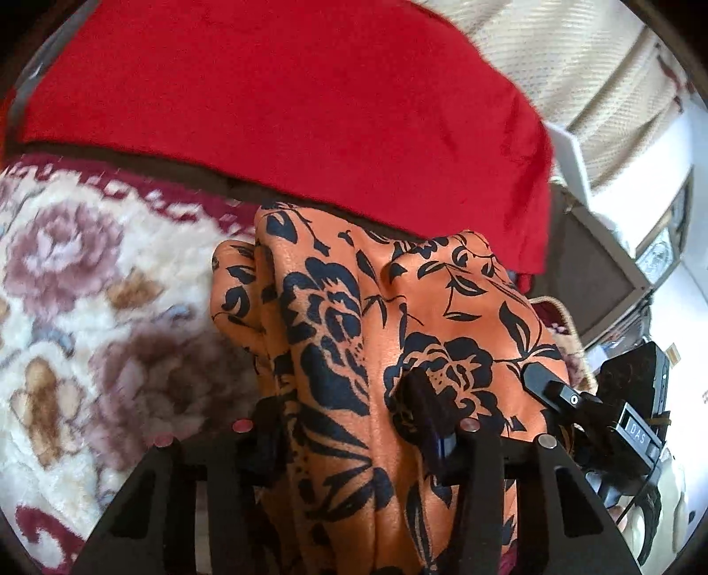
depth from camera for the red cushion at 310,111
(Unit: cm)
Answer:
About 28.7 cm.
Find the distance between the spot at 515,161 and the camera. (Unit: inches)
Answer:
About 16.0 in.
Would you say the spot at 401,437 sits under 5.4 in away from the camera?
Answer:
Yes.
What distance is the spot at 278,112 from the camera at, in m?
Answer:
About 0.274 m.
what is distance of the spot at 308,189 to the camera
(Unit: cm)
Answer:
About 32.4 cm.
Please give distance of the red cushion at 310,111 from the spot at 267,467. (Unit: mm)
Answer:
About 373 mm.
